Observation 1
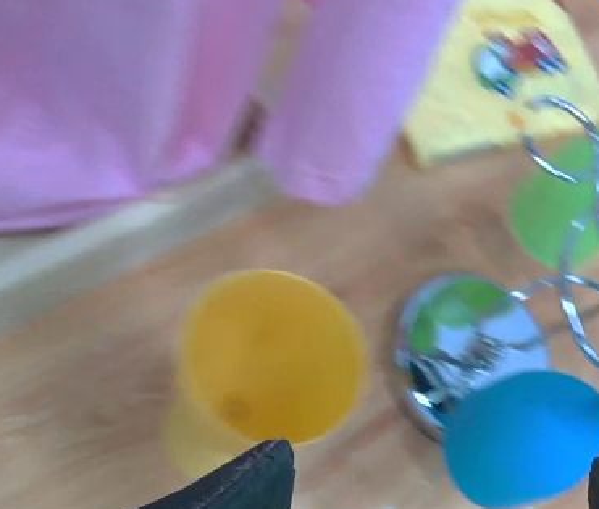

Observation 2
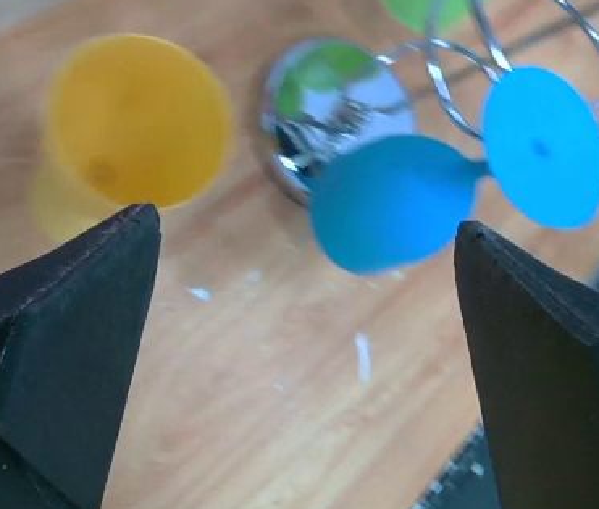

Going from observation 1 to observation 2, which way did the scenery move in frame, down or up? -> up
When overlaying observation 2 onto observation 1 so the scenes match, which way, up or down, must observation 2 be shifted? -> down
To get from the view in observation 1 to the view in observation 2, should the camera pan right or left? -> right
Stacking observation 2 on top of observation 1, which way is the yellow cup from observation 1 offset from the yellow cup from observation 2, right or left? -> right
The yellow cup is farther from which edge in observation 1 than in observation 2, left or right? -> left
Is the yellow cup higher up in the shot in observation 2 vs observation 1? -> yes
